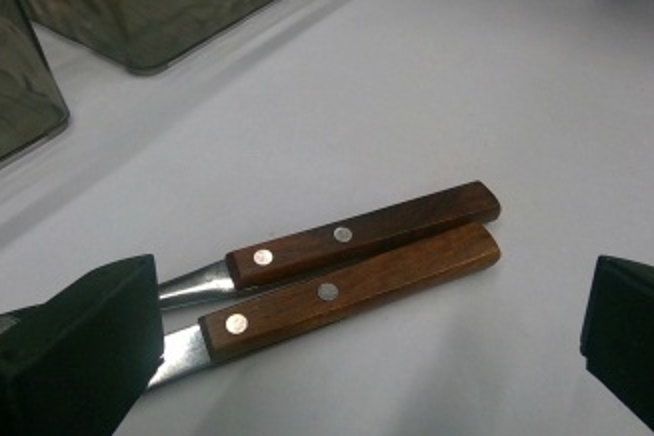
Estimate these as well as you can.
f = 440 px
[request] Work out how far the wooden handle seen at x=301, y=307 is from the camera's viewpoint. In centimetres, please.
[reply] ~12.7 cm
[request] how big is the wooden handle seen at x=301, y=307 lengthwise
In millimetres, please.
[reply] ~98 mm
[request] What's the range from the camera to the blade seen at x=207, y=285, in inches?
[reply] ~5.2 in
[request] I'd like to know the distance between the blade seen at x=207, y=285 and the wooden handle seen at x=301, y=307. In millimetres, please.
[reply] ~30 mm
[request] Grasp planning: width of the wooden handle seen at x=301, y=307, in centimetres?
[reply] ~1.3 cm
